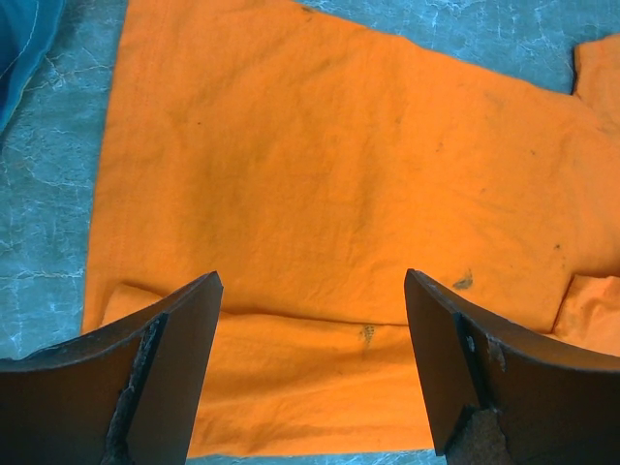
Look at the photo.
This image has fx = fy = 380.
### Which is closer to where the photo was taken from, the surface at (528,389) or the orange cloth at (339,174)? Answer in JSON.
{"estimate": "surface at (528,389)"}

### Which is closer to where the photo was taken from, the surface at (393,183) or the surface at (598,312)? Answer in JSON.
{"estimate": "surface at (393,183)"}

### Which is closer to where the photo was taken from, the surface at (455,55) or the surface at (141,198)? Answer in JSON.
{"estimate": "surface at (141,198)"}

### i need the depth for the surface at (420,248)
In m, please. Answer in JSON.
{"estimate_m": 0.300}

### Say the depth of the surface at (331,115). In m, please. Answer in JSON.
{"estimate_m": 0.273}

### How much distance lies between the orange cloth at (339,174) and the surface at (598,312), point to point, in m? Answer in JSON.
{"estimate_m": 0.286}

